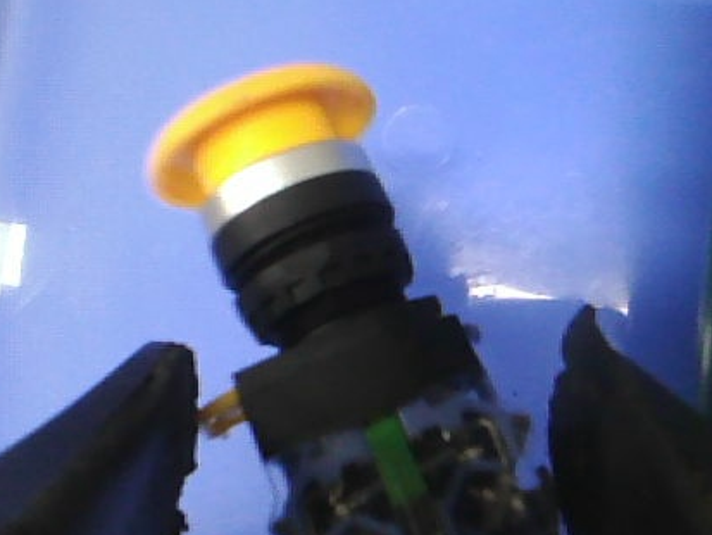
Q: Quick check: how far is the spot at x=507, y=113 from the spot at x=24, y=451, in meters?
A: Somewhere around 0.131 m.
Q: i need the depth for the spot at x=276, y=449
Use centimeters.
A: It's 10.8 cm away.
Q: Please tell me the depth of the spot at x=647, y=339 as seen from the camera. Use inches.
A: I'd estimate 6.8 in.
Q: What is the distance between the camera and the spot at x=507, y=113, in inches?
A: Looks like 7.4 in.
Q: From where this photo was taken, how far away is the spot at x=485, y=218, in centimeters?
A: Depth: 18.6 cm.
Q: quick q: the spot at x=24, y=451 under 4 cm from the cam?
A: No.
